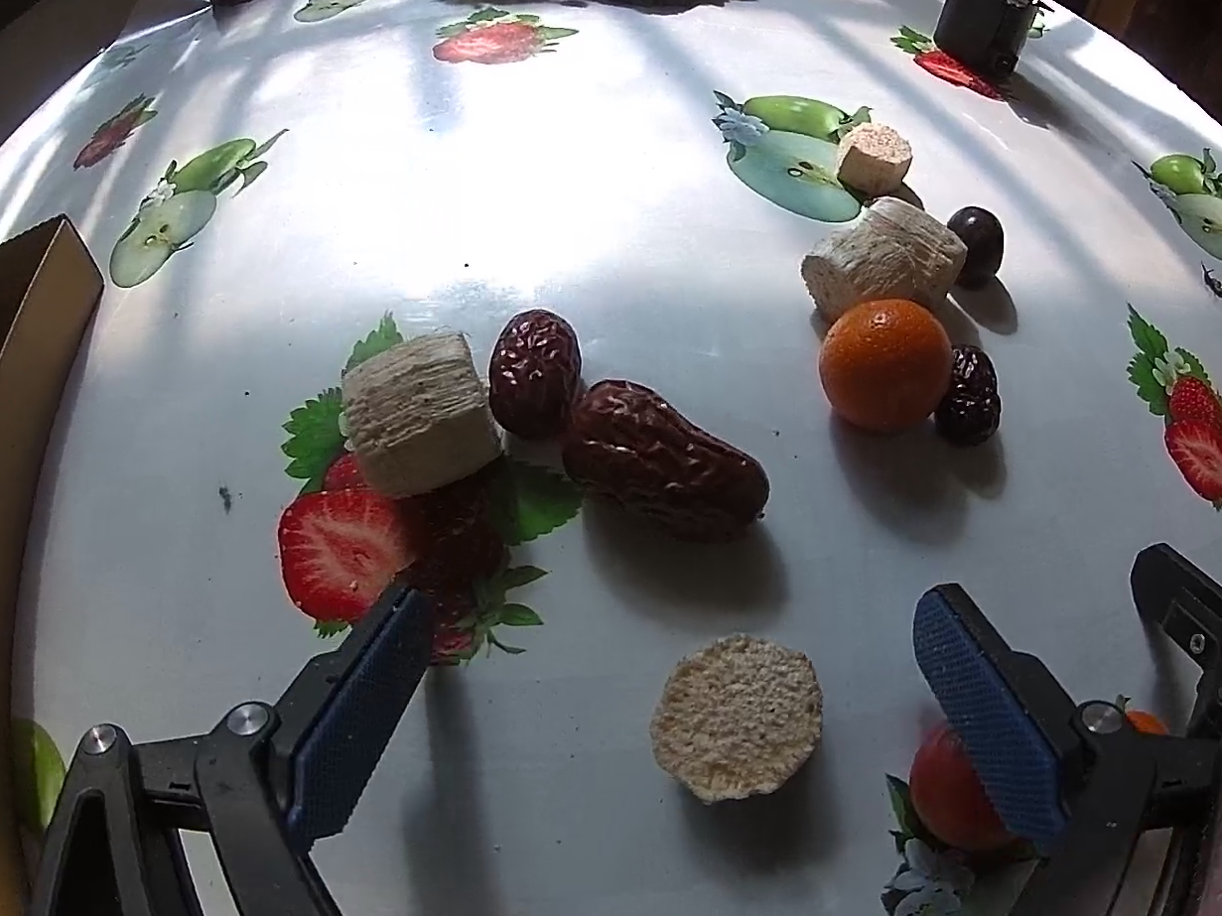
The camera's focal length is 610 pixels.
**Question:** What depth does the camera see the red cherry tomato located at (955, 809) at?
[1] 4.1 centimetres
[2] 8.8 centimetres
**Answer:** [2] 8.8 centimetres

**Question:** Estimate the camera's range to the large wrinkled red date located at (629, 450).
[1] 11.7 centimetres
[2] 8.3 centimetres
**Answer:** [1] 11.7 centimetres

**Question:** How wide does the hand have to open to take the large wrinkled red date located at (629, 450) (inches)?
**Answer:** 0.8 inches

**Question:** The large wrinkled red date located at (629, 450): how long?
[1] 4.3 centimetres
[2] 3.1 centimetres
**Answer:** [1] 4.3 centimetres

